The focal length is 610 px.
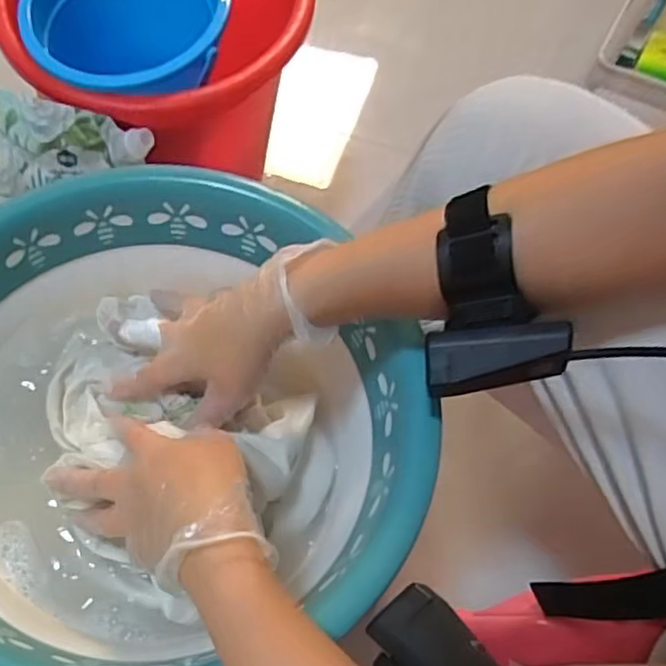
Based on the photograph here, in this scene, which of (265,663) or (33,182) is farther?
(33,182)

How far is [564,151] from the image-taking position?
41.5cm

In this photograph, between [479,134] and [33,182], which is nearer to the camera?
[479,134]

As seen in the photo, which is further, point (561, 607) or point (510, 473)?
point (510, 473)

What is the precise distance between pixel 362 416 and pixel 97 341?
0.23 meters

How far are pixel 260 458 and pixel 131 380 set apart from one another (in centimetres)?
11.6

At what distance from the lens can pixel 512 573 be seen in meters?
0.70

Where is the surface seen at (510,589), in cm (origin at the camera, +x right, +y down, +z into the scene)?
(19.3, 29.0, 69.4)

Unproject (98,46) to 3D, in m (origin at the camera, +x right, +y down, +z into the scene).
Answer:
(-0.275, -0.315, 0.747)

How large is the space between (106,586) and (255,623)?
0.20 m

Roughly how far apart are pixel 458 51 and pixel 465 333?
1122 mm

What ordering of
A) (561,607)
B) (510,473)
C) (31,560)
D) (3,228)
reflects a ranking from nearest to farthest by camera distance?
(31,560)
(3,228)
(561,607)
(510,473)

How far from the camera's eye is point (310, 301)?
367mm

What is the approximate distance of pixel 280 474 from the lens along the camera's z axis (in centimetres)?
40.2

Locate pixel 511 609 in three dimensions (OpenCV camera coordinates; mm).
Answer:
(174, 278, 615)

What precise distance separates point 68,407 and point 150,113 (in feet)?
1.01

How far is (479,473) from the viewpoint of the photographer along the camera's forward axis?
735 millimetres

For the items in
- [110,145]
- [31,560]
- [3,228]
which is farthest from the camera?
[110,145]

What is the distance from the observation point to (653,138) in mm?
350

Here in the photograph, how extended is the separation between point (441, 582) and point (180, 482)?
0.49 metres

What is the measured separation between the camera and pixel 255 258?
492mm

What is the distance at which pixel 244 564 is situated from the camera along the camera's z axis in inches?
10.30

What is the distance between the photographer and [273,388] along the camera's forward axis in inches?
19.28
